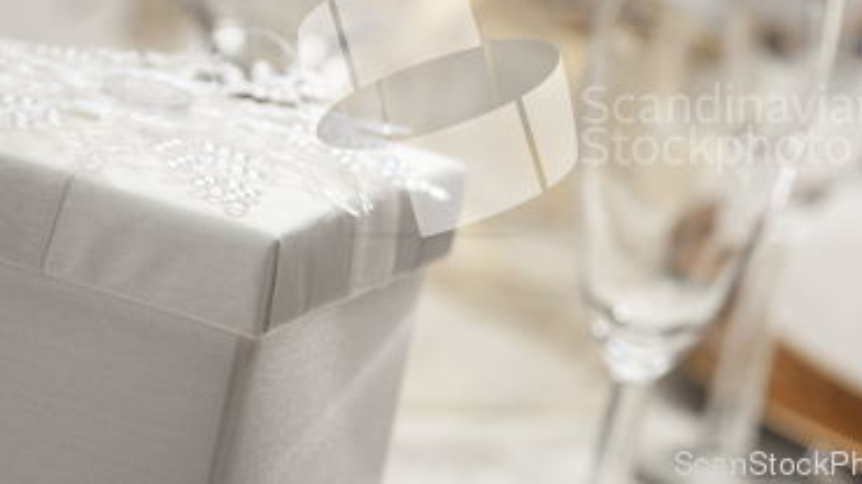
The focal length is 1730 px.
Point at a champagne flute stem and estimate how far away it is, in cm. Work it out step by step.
Position in the image: (744, 357)
Opposite edges: (725, 452), (779, 217)
Size in the image = √((779 - 725)² + (452 - 217)²) = 241 px
Physical size ≈ 7.2 cm
Distance = focal length · physical size / size in the image = 1730 · 7.2 / 241 = 51.7 cm
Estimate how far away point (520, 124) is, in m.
0.39
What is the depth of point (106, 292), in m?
0.33
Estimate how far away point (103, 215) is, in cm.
32.9
